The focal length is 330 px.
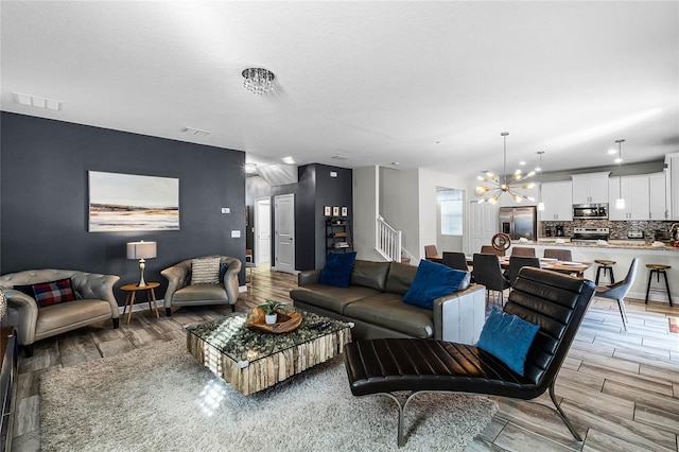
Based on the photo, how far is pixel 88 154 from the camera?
448 centimetres

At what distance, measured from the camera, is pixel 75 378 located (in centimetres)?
271

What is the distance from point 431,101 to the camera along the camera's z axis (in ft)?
11.8

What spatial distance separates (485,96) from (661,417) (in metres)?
2.98

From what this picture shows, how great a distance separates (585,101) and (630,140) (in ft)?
8.71

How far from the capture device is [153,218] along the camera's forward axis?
16.5 ft

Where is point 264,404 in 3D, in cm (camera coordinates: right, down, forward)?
(-53, 126, 232)

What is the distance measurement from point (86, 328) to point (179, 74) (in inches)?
129

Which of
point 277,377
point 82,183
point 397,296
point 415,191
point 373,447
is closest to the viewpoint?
point 373,447

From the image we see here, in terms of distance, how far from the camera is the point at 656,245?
5578mm

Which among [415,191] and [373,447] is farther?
[415,191]

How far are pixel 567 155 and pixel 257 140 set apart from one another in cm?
587

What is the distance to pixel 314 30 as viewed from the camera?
2.27 m

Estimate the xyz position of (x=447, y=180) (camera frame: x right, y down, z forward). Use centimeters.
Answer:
(287, -120, 875)

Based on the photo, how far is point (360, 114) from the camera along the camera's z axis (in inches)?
158

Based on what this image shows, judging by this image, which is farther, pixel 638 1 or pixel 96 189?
pixel 96 189

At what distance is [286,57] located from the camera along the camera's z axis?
2631mm

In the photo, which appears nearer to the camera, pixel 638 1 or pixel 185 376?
pixel 638 1

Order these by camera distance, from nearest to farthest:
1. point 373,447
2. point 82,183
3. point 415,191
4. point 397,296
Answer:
point 373,447 < point 397,296 < point 82,183 < point 415,191

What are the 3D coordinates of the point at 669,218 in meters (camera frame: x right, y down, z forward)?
(5.89, -0.14, 5.85)

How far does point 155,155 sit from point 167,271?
6.06 feet

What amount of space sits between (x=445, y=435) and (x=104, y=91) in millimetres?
4233

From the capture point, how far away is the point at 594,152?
6.16 meters
